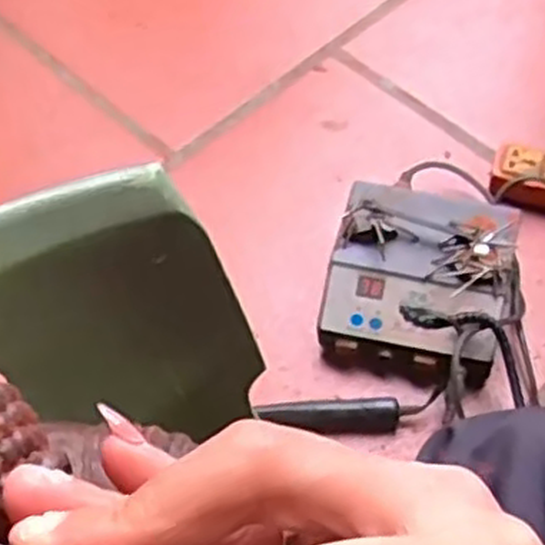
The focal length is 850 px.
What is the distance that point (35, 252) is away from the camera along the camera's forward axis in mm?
363

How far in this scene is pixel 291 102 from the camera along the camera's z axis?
1053 millimetres

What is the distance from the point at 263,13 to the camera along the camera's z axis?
1.11 meters

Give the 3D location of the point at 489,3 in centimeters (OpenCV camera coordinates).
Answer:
(26.9, -32.9, 105.8)

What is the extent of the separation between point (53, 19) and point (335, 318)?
58.5 cm

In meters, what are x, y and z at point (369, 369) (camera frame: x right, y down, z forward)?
(0.096, 0.096, 0.828)

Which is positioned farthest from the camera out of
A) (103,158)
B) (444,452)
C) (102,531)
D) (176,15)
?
(176,15)

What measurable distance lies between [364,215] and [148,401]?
0.42m

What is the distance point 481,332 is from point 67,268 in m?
0.50

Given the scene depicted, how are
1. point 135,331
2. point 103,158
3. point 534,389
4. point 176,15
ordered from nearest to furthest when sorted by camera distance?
1. point 135,331
2. point 534,389
3. point 103,158
4. point 176,15

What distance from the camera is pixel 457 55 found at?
1.04 meters

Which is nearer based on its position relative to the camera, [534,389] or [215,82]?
[534,389]

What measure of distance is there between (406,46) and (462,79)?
0.277 ft

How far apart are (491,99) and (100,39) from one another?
1.596ft

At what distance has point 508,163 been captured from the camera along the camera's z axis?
0.92m

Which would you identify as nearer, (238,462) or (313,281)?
(238,462)

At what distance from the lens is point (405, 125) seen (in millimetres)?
994

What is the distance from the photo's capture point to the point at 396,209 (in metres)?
0.84

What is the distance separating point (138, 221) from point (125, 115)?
697mm

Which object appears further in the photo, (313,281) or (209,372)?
(313,281)

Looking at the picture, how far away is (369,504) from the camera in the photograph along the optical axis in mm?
159

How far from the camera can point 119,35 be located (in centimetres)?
112.2

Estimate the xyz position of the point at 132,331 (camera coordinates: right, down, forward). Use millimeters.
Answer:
(-66, 29, 417)
